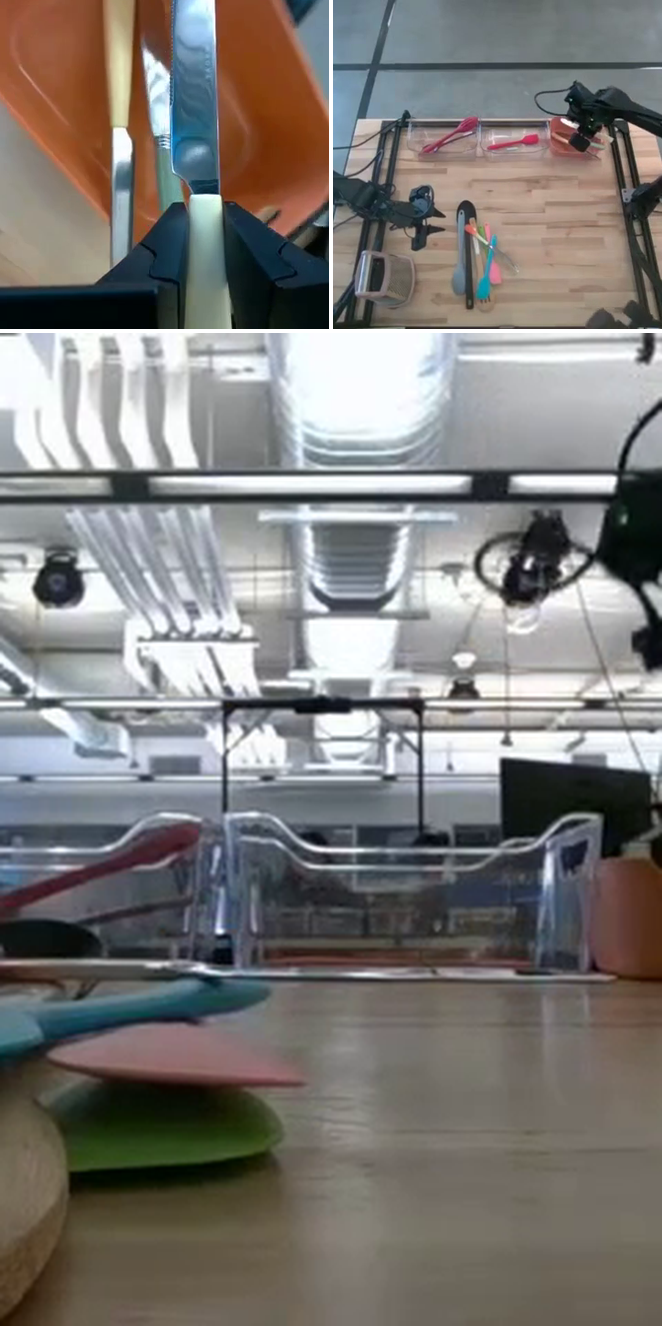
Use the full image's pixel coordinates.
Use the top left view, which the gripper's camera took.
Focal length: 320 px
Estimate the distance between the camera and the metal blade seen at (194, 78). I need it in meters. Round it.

Somewhere near 0.11 meters.

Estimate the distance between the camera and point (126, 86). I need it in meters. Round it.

Somewhere near 0.20 meters.

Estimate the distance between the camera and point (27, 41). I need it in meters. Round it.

Somewhere near 0.21 meters.

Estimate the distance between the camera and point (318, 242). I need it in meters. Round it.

Somewhere near 0.30 meters.

